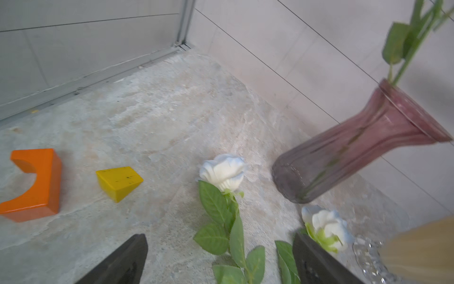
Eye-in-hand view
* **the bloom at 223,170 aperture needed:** 60 mm
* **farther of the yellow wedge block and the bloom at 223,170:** the bloom
